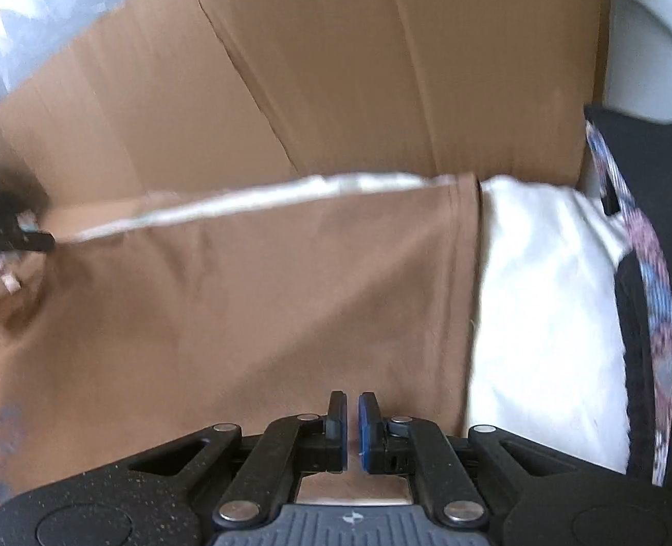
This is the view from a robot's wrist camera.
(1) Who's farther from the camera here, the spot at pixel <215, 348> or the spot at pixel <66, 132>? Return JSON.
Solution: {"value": "spot at pixel <66, 132>"}
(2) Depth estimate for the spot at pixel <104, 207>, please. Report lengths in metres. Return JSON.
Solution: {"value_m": 0.439}
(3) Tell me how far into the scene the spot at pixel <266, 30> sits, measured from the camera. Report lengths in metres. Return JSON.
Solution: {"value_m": 0.204}
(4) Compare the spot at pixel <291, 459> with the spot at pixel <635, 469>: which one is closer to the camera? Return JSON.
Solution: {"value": "spot at pixel <291, 459>"}
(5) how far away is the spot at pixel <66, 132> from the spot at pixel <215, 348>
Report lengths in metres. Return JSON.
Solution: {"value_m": 0.393}
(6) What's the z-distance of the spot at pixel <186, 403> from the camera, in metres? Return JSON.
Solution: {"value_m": 0.192}
